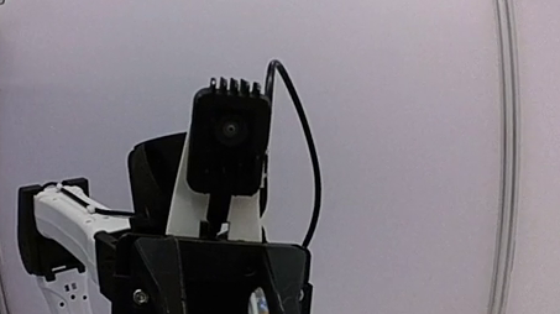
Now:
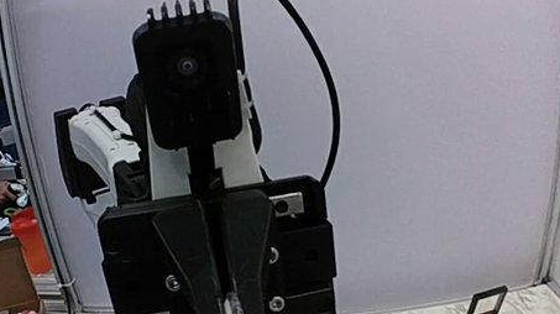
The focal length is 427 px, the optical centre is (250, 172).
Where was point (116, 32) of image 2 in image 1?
[84, 115]
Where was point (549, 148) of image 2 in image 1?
[490, 233]
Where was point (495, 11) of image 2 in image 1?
[438, 107]
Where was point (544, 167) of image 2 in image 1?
[486, 251]
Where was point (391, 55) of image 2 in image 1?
[339, 149]
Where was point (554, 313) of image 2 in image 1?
out of view
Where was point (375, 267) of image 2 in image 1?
out of view
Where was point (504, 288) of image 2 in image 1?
out of view
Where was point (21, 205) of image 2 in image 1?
out of view
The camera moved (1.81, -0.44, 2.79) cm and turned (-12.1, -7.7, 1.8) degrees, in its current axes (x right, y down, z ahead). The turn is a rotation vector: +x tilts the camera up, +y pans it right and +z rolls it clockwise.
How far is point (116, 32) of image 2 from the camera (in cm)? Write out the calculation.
In image 1: (84, 115)
Lens distortion: too large to triangulate
Depth by eye ≈ 67.0 cm
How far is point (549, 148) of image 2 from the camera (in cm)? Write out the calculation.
In image 1: (490, 233)
Lens distortion: too large to triangulate
Depth by eye ≈ 69.8 cm
